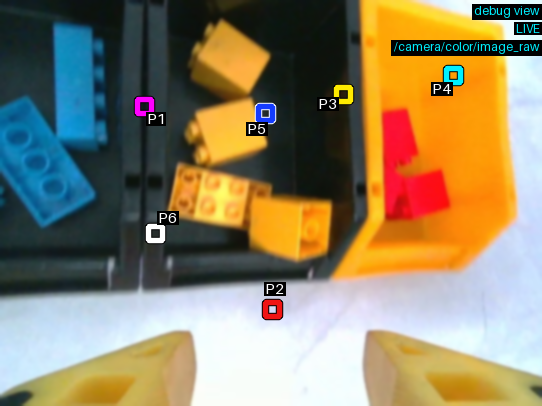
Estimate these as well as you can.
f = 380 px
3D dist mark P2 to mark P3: 0.155 m.
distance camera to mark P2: 0.270 m.
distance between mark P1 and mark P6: 0.060 m.
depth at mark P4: 0.295 m.
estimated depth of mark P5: 0.279 m.
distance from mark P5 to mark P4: 0.154 m.
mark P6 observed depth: 0.178 m.
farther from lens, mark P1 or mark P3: Mark P3.
